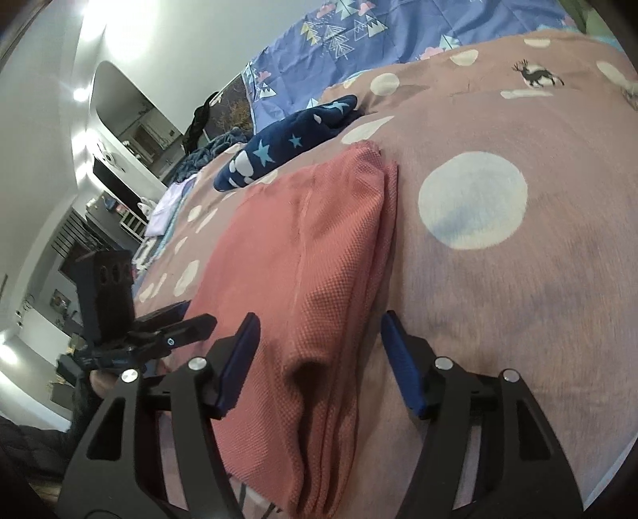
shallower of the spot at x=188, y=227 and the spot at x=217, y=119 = The spot at x=188, y=227
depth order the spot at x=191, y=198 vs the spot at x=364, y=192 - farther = The spot at x=191, y=198
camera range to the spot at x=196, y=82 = 48.4 inches
